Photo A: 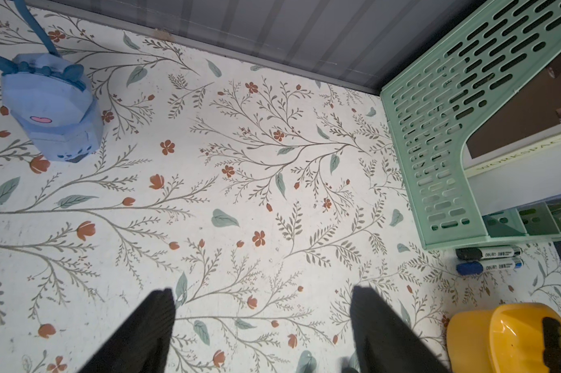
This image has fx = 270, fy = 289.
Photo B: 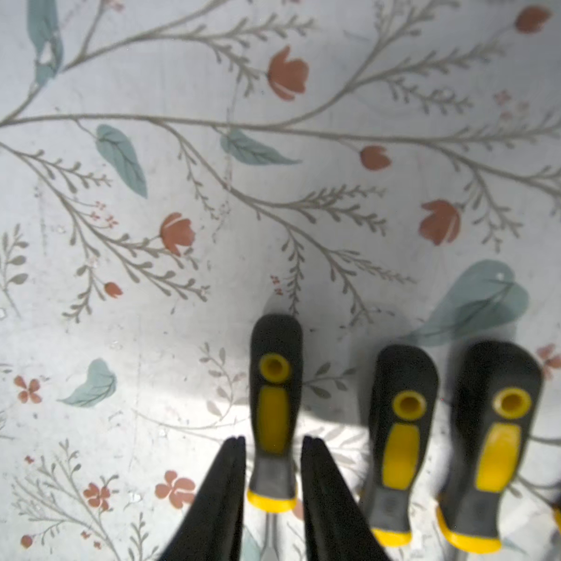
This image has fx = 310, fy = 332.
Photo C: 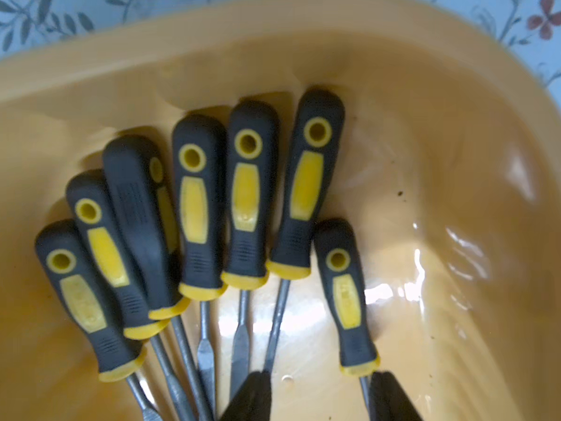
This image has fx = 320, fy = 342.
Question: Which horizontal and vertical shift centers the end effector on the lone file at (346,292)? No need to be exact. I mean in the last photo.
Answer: 1 centimeter right, then 1 centimeter up

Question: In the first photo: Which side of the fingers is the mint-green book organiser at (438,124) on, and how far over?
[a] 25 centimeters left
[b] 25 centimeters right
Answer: [b]

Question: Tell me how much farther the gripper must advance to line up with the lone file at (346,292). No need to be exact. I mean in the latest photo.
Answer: 3 centimeters

